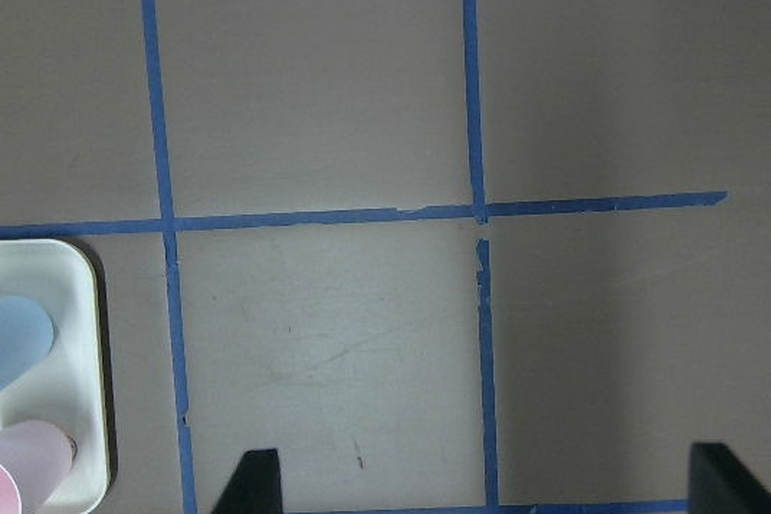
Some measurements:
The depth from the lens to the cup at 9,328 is 18 inches.
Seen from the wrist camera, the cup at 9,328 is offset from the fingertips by 12 inches left.
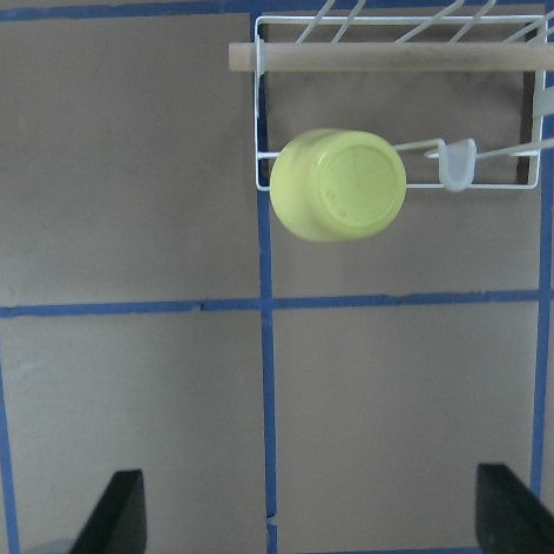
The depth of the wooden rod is 11 inches.
